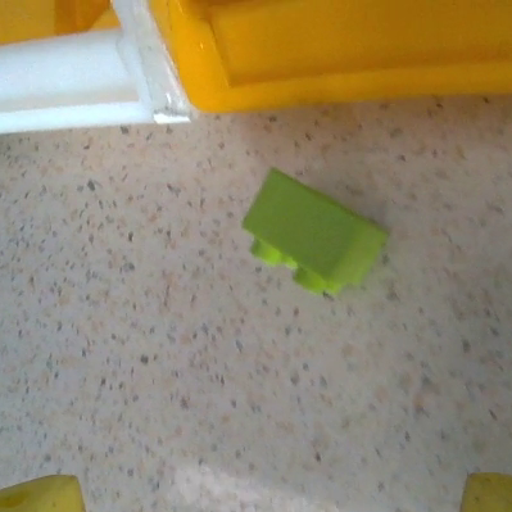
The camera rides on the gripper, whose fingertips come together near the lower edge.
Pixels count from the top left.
Test item: indicate whether the white bin at column 32, row 84 is located left or right of the gripper. Reply in plain English. Left, that's it.
For alignment with the yellow bin at column 390, row 71, what lateral step should the arm take? Reply in plain English. For the yellow bin at column 390, row 71: 2.9 cm right.
Vertical offset of the loose green brick w.r.t. gripper axis, gripper frame. Reply in plain English. The loose green brick is 3.1 cm up.
